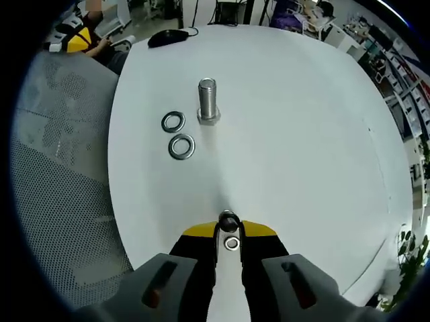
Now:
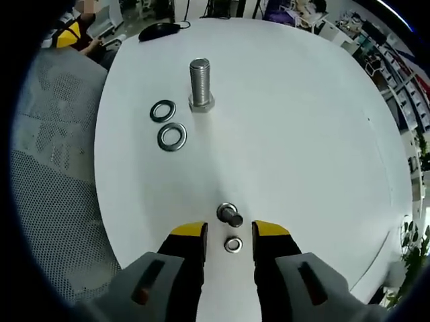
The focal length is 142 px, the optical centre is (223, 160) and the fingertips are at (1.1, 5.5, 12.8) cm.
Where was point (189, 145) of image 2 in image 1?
[197, 155]
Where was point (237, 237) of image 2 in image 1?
[235, 237]
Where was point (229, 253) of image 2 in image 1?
[228, 251]
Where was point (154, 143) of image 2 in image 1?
[165, 152]
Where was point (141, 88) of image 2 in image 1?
[151, 97]
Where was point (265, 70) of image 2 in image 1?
[269, 81]
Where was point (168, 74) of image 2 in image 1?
[177, 85]
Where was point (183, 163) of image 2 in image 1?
[191, 171]
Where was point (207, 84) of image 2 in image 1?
[213, 101]
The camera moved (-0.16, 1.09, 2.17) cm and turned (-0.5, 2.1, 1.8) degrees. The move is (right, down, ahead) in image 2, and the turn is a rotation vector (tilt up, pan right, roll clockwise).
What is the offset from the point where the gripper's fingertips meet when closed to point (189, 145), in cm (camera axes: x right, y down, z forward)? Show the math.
In image 1: (197, 155)
Lens distortion: small
With the camera's turn undone = (197, 155) rotated by (0.5, -2.1, -1.8) degrees = (191, 155)
Shift in y = 155 - 145 = 10 px
Pixels from centre = 155 - 160 = -5 px
Depth = (focal length * move down - pixels from centre * move ahead) / shift = (142 * 1.09 - (-5) * 2.17) / 10 = (154.78 - (-10.85)) / 10 = 165.63 / 10 = 16.6 cm
Right of the camera = (x - centre x) * depth / focal length = (189 - 223) * 16.6 / 142 = -4.0 cm
Down from the camera = (y - centre y) * depth / focal length = (145 - 160) * 16.6 / 142 = -1.8 cm
Offset = (right, down, depth) - fingertips = (-4.0, -1.8, 16.6) - (1.1, 5.5, 12.8) = (-5.1, -7.3, 3.8) cm
Would closing now pinch that exact spot? no
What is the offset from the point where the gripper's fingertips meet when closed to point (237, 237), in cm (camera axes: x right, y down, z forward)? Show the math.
In image 1: (235, 237)
Lens distortion: too large to triangulate
Depth: about 13.9 cm
Right of the camera: about 1.6 cm
Down from the camera: about 8.5 cm
Offset = (right, down, depth) - fingertips = (1.6, 8.5, 13.9) - (1.1, 5.5, 12.8) = (0.5, 3.0, 1.1) cm
Would closing now pinch that exact spot? no
